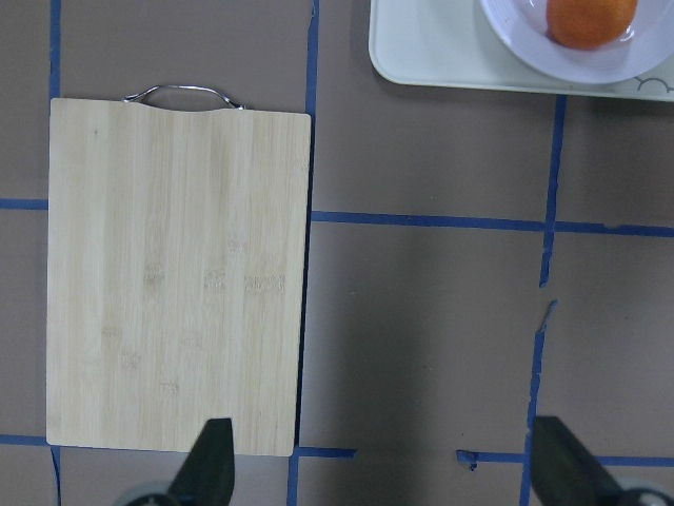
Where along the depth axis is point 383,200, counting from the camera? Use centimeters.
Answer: 47.2 cm
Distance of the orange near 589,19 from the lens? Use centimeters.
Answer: 41.3 cm
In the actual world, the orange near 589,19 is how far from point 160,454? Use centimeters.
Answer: 56.5 cm
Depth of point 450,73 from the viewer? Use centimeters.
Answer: 45.9 cm
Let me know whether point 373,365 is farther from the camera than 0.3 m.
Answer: yep
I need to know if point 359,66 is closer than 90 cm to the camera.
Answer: yep
